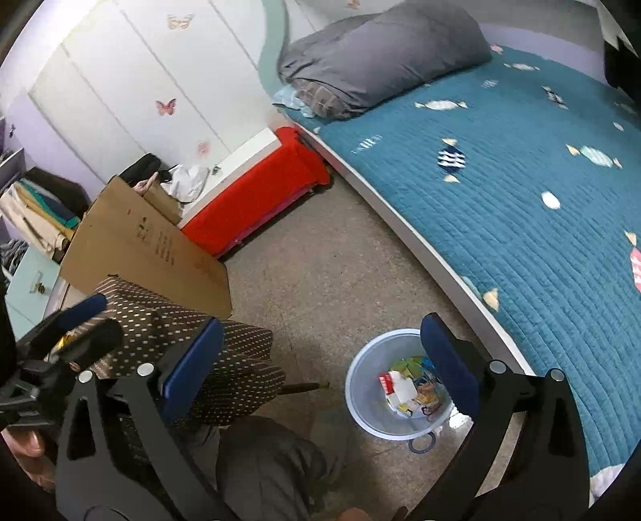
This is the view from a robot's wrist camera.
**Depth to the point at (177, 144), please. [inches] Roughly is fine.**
Approximately 46 in.

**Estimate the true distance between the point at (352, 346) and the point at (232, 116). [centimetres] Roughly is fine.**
Approximately 131 cm.

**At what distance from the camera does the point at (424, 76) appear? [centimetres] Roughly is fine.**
Approximately 70 cm.

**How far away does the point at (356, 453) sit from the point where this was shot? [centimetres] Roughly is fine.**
Approximately 56 cm.

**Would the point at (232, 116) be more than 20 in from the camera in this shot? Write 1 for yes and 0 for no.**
1

